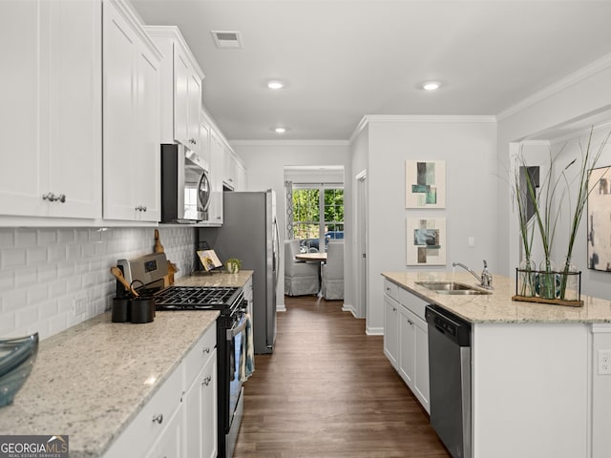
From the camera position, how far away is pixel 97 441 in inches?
36.9

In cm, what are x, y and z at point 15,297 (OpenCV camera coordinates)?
(-108, 25, 158)

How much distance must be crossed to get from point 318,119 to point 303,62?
193 cm

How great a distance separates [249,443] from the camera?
270cm

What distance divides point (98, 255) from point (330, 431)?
1854 millimetres

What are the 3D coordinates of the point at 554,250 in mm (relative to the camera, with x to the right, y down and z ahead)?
(3655, 316, 6238)

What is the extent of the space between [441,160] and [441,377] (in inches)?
134

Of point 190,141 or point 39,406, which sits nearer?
point 39,406

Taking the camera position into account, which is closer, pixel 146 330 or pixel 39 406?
pixel 39 406

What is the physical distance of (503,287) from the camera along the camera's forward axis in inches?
128

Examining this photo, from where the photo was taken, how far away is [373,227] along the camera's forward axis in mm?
5250

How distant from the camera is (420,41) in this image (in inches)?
122

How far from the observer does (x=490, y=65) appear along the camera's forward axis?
358 centimetres

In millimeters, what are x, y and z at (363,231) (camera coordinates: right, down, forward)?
(838, 35, 6156)

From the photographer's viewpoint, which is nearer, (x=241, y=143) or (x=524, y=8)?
(x=524, y=8)

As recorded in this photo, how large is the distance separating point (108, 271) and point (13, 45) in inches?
59.2

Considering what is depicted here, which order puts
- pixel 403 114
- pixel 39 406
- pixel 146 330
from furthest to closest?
pixel 403 114 > pixel 146 330 > pixel 39 406

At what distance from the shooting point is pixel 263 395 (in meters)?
3.46

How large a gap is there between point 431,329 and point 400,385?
4.04 ft

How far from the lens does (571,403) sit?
215 centimetres

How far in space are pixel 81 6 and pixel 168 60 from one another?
1026 mm

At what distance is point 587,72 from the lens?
361cm

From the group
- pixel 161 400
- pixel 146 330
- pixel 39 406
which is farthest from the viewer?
pixel 146 330
